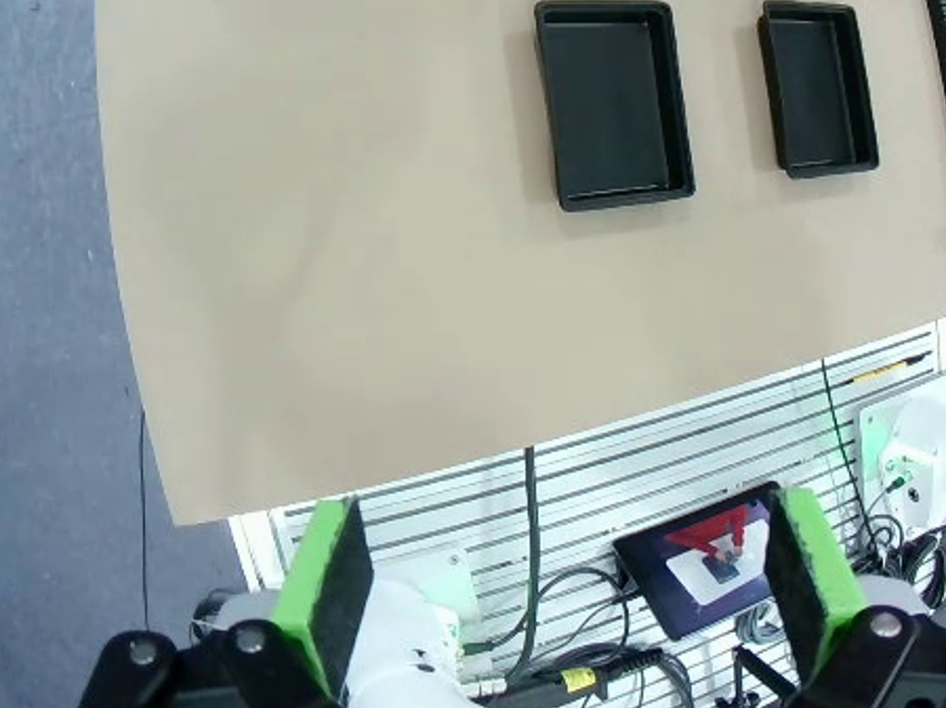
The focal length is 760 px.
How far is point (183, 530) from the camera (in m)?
1.313
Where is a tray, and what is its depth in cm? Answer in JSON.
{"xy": [606, 51], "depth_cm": 69.5}
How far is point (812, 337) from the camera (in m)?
0.804
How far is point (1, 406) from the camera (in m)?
1.158
